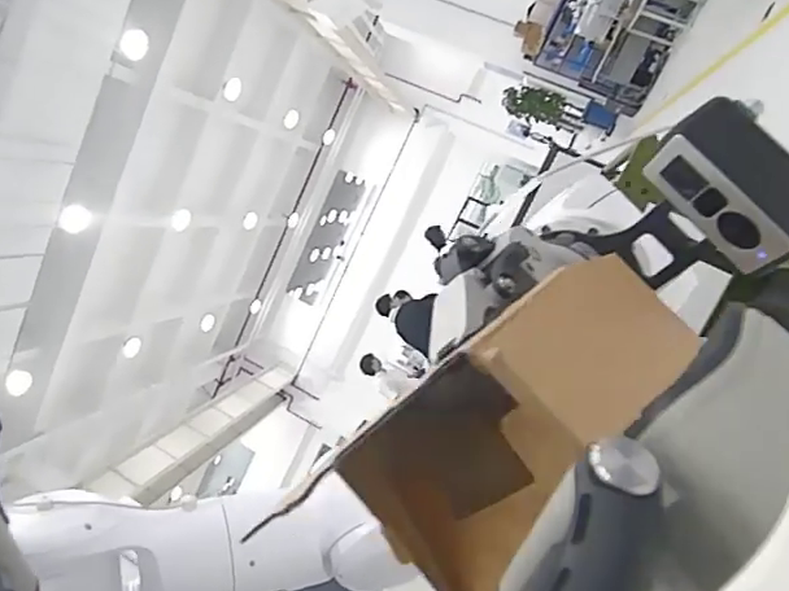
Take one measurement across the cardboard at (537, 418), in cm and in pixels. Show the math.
Actual size ~ 13.3 cm
Edges: (399, 557), (658, 298)
Apparent size = sqrt((658 - 399)**2 + (557 - 298)**2) = 366 px
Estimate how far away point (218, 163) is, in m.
6.22
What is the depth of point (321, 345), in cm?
712.0
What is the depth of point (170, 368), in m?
6.90
